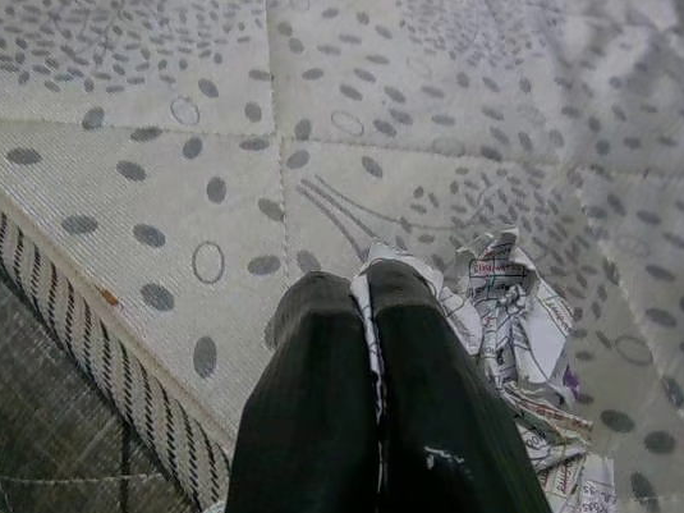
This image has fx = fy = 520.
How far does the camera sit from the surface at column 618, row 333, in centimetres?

Depth: 13.5 centimetres.

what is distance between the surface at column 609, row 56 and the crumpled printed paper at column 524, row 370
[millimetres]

~160 millimetres

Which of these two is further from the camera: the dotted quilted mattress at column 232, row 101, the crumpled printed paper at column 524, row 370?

I'd go with the dotted quilted mattress.

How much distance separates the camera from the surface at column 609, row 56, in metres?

About 0.213 metres.

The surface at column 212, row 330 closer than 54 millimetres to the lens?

No

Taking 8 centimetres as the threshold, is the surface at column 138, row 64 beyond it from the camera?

Yes

